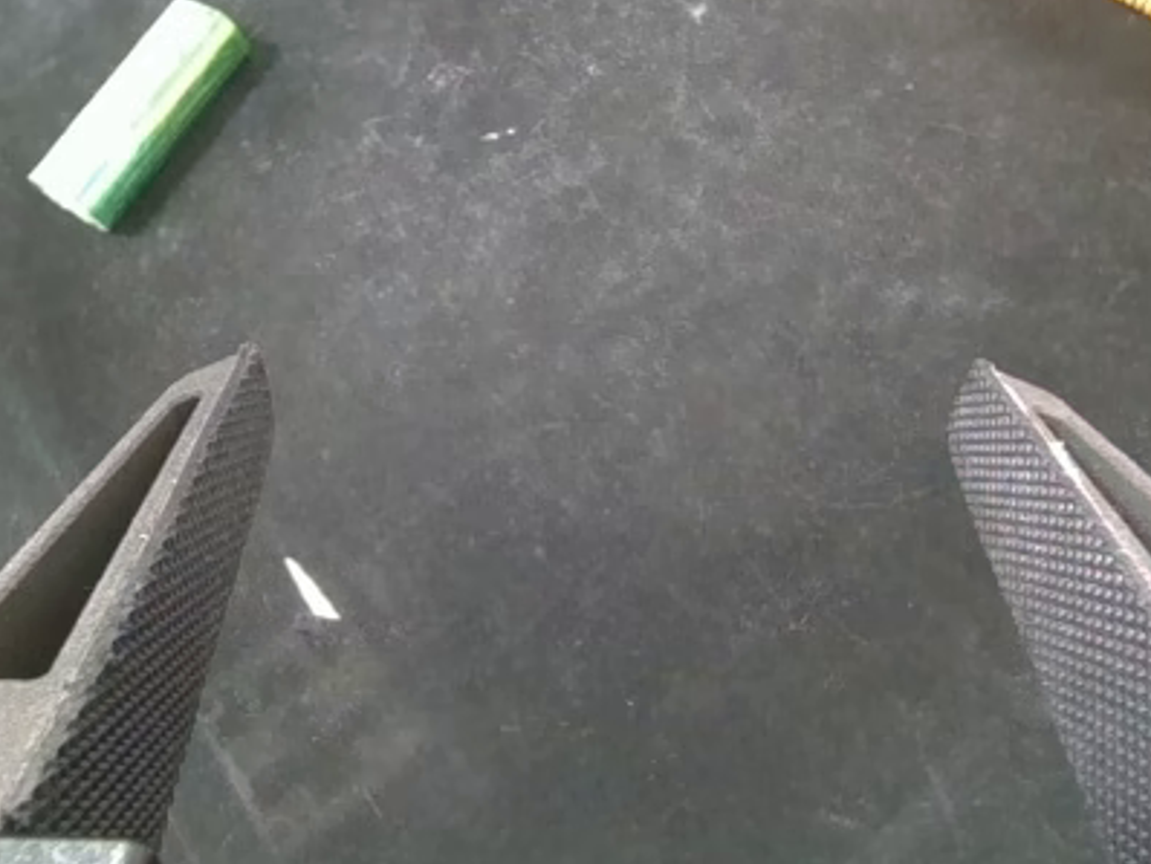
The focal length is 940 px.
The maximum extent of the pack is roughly 8.4 centimeters.
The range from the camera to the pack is 30.4 centimeters.
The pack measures 3.2 centimeters across.
